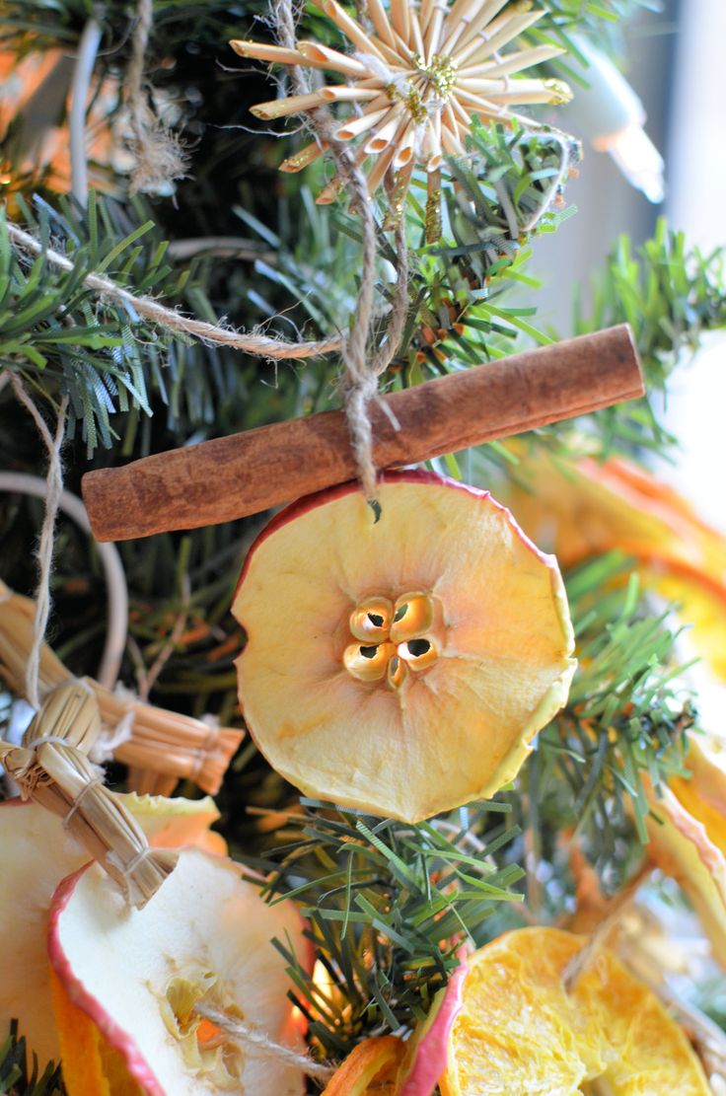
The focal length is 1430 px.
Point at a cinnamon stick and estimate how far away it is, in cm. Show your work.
Position in the image: (329, 447)
Opposite edges: (88, 513), (636, 359)
Size in pixels = sqrt((636 - 88)^2 + (513 - 359)^2) = 569 px
Real size: about 9.4 cm
Depth = focal length * real size / size in pixels = 1430 * 9.4 / 569 = 23.6 cm
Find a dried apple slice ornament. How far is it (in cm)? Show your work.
Position in the image: (400, 645)
Opposite edges: (391, 474), (410, 820)
Size in pixels = sqrt((410 - 391)^2 + (820 - 474)^2) = 347 px
Real size: about 5.8 cm
Depth = focal length * real size / size in pixels = 1430 * 5.8 / 347 = 23.9 cm
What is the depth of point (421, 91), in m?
0.24
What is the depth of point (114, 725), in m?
0.27
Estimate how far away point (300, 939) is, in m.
0.26
